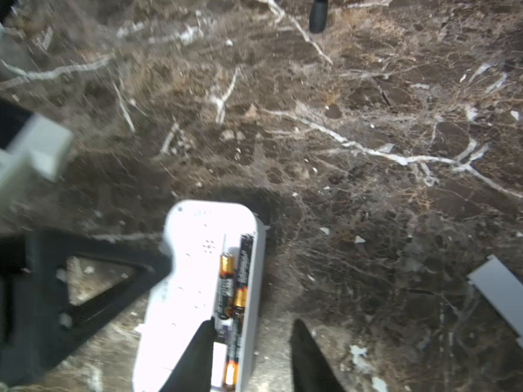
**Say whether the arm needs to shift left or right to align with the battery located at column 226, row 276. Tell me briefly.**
Going by the photo, left.

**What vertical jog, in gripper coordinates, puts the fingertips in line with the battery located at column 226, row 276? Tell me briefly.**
Move the gripper 26 mm down.

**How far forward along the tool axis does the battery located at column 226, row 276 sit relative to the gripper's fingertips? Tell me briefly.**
54 mm ahead.

